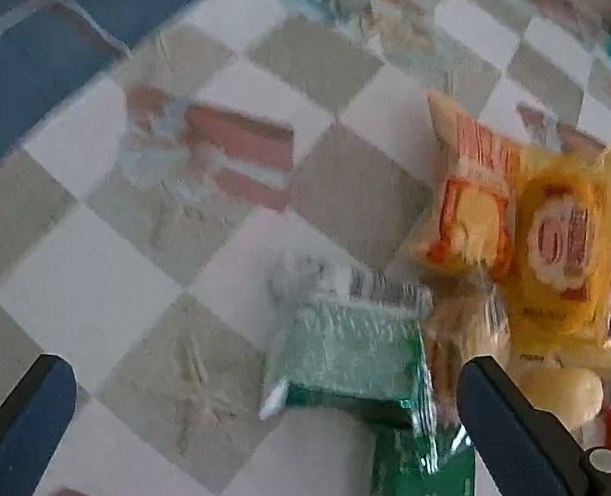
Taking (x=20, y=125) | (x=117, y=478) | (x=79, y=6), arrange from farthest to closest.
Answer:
(x=79, y=6)
(x=20, y=125)
(x=117, y=478)

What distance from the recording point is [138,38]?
0.817ft

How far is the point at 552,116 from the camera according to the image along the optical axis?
0.979 feet

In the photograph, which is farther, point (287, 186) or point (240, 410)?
point (287, 186)

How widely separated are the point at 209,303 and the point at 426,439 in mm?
108

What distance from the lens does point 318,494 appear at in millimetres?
184

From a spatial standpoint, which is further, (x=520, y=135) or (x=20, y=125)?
(x=520, y=135)

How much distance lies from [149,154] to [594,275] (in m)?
0.218

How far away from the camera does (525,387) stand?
214mm

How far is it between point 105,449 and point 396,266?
0.157 meters

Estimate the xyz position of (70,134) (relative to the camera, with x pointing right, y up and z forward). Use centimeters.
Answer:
(-11.9, 5.8, 21.8)

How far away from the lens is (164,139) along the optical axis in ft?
0.751

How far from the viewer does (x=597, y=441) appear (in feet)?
0.720

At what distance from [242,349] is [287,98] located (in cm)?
13.8

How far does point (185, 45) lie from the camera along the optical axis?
0.831ft

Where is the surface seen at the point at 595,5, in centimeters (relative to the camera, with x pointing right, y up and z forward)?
(30.5, 24.2, 37.9)

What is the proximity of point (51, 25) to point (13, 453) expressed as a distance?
10.45 inches

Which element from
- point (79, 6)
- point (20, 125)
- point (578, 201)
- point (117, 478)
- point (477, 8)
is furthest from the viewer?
point (477, 8)

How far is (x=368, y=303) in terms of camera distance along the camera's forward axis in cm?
19.1

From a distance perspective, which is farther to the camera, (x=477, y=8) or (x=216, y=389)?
(x=477, y=8)

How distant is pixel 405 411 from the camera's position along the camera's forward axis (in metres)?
0.177

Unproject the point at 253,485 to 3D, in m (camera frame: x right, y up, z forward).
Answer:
(-0.020, -0.099, 0.181)

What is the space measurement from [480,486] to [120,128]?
253 millimetres
